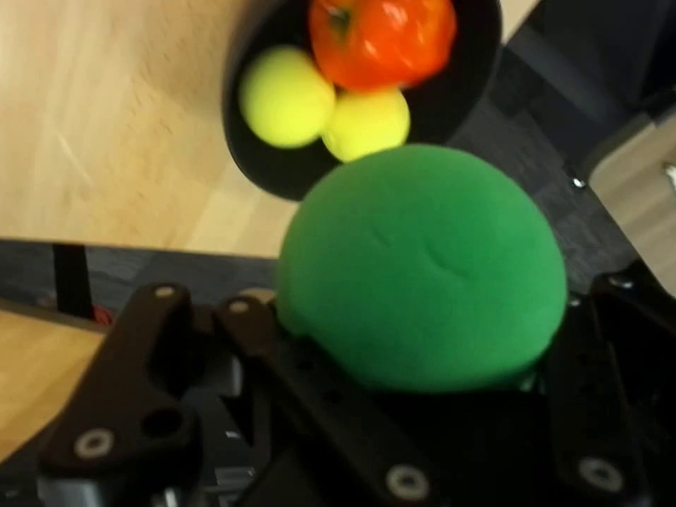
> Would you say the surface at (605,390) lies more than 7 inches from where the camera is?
No.
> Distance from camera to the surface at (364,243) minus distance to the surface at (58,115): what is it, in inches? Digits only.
-7.6
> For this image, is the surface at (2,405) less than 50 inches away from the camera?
Yes.
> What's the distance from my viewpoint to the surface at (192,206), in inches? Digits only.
15.9
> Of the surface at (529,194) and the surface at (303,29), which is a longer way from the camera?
surface at (529,194)
